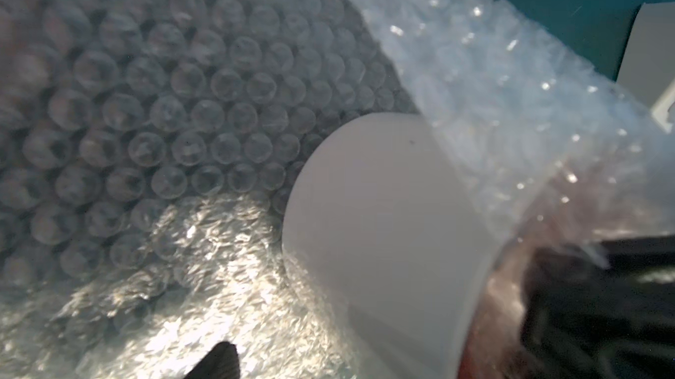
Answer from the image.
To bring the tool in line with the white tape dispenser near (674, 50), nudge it right.
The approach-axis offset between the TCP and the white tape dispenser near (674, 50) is 0.17 metres.
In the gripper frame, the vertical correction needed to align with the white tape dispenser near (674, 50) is 0.04 metres up.
